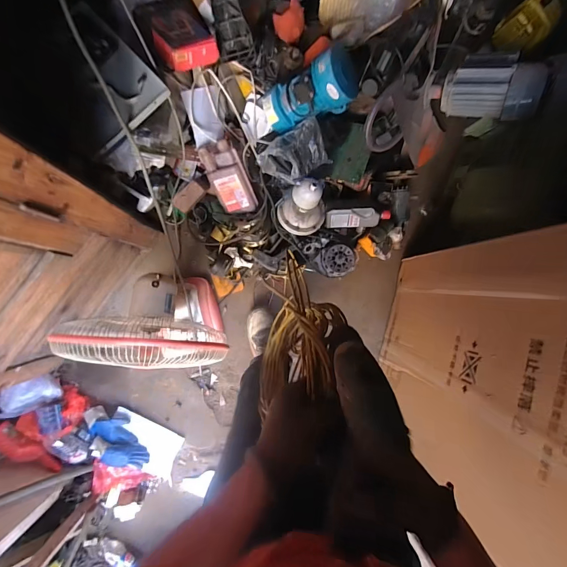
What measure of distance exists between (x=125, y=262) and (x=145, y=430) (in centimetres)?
66.2

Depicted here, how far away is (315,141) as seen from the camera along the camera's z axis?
1.026 meters

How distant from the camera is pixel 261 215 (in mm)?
1159

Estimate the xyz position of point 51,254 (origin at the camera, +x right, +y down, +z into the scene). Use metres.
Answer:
(-0.535, -0.067, 0.768)

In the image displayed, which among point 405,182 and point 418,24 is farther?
point 405,182

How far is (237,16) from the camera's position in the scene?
0.909 meters

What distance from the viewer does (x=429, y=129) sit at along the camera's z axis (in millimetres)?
1243

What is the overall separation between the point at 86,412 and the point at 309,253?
1.021 metres

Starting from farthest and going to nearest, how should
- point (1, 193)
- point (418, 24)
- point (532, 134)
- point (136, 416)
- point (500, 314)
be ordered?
point (136, 416) > point (532, 134) > point (418, 24) > point (500, 314) > point (1, 193)

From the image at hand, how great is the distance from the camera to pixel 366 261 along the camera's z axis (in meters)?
1.304

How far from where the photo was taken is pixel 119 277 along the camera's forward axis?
1.208 m

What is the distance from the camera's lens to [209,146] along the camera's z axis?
3.437 ft

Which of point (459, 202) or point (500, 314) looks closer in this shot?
point (500, 314)

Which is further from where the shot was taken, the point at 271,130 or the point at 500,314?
the point at 271,130

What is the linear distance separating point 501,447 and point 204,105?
1173mm

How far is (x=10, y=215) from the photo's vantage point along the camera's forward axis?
580mm

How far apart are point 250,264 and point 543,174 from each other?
40.68 inches

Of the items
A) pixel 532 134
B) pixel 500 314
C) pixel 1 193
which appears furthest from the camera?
pixel 532 134

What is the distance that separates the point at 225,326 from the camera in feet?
4.331

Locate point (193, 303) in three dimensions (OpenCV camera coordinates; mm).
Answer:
(-338, 73, 1244)

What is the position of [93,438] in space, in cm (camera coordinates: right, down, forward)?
(-70.1, 57.1, 123.4)

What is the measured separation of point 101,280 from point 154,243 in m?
0.239

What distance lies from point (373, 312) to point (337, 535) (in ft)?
3.352
